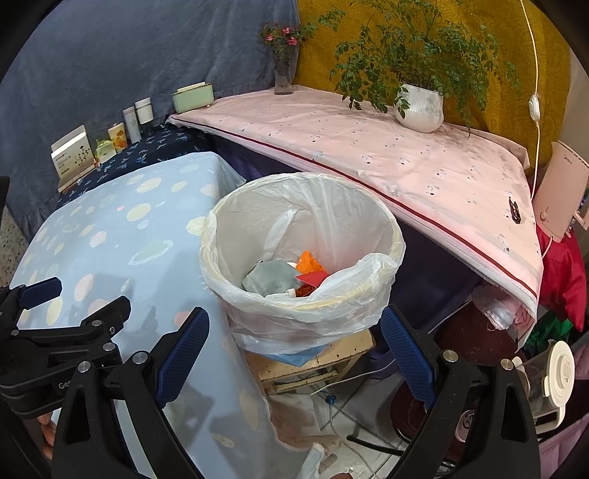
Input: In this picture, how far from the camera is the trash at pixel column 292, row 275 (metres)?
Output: 0.384 metres
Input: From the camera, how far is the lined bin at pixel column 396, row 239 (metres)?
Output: 0.247 metres
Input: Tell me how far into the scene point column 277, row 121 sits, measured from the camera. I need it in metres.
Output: 0.538 metres
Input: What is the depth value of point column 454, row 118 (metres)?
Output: 0.592 metres
